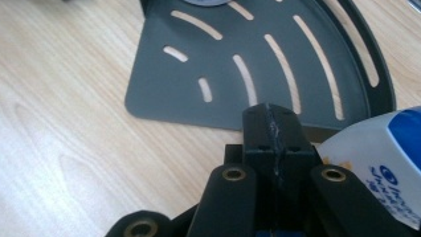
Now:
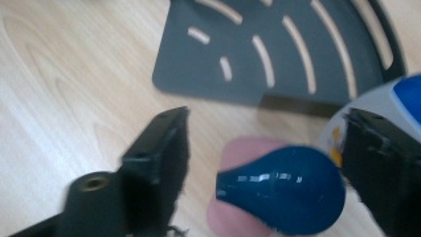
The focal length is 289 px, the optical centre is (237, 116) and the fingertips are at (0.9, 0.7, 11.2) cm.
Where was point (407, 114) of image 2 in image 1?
[405, 155]
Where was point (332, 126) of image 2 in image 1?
[324, 154]
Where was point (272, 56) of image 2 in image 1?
[253, 76]
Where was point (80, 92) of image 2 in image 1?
[42, 118]
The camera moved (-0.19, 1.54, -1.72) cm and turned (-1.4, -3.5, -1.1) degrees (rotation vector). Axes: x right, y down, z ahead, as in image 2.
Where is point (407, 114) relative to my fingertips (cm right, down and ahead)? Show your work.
In image 1: (405, 155)
Lens distortion: small
Corrected for the turn = (405, 155) rotated by (1.4, 3.5, 1.1) degrees = (428, 153)
Shift in y = 153 - 114 = 39 px
Pixels from centre = 153 - 116 = 37 px
Depth = (focal length * move down - pixels from centre * move ahead) / shift = (289 * 1.54 - 37 * (-1.72)) / 39 = (445.06 - (-63.64)) / 39 = 508.7 / 39 = 13.0 cm
Right of the camera = (x - centre x) * depth / focal length = (407 - 237) * 13.0 / 289 = 7.6 cm
Down from the camera = (y - centre y) * depth / focal length = (114 - 116) * 13.0 / 289 = -0.1 cm
Offset = (right, down, depth) - fingertips = (7.6, -0.1, 13.0) - (0.9, 0.7, 11.2) = (6.7, -0.8, 1.8) cm
Would the fingertips close on that exact spot? no
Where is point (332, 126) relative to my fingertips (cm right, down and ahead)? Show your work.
In image 1: (324, 154)
Lens distortion: small
Corrected for the turn = (324, 154) rotated by (1.4, 3.5, 1.1) degrees = (343, 149)
Shift in y = 149 - 126 = 23 px
Pixels from centre = 149 - 116 = 33 px
Depth = (focal length * move down - pixels from centre * move ahead) / shift = (289 * 1.54 - 33 * (-1.72)) / 23 = (445.06 - (-56.76)) / 23 = 501.82 / 23 = 21.8 cm
Right of the camera = (x - centre x) * depth / focal length = (332 - 237) * 21.8 / 289 = 7.2 cm
Down from the camera = (y - centre y) * depth / focal length = (126 - 116) * 21.8 / 289 = 0.8 cm
Offset = (right, down, depth) - fingertips = (7.2, 0.8, 21.8) - (0.9, 0.7, 11.2) = (6.3, 0.1, 10.6) cm
Would the fingertips close on that exact spot? no
